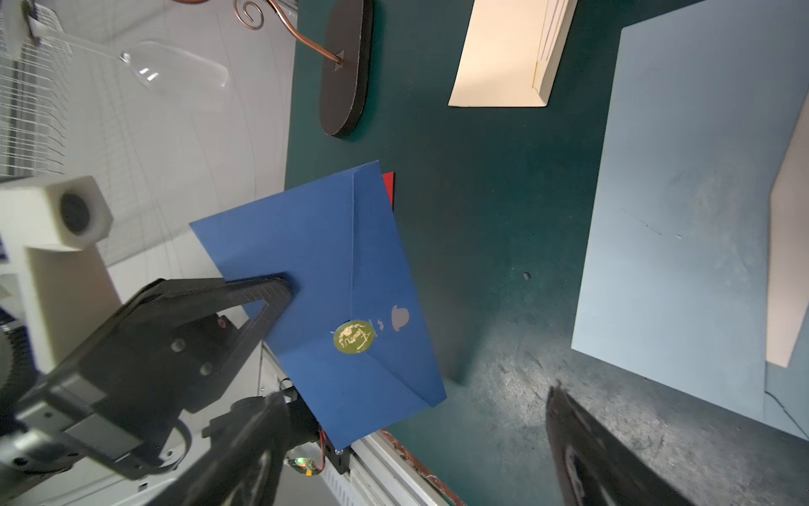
the round gold sticker depth from viewpoint (inches) = 9
